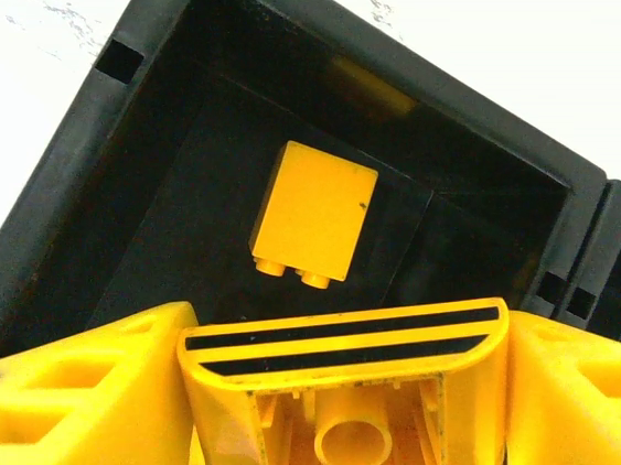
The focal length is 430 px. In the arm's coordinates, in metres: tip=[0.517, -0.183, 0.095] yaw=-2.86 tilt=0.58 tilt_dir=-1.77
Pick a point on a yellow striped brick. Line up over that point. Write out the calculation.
Yellow striped brick: at (344, 367)
Going straight down, the gripper lands at: (347, 333)
Gap right in the image ≈ -0.007 m
Gap up in the image ≈ 0.001 m
Image right, in the arm's axes = (cos(yaw), sin(yaw)) = (cos(-2.86), sin(-2.86)) = (-0.961, -0.278)
Image up, in the arm's axes = (-sin(yaw), cos(yaw)) = (0.278, -0.961)
Move = gap right · image right + gap up · image up = -0.007 · (-0.961, -0.278) + 0.001 · (0.278, -0.961) = (0.007, 0.001) m
New position = tip + move = (0.517, -0.183) + (0.007, 0.001) = (0.524, -0.182) m
Length of the move = √(0.007² + 0.001²) = 0.007 m
Already lined up (within 0.02 m)? 0.007 < 0.02, so yes
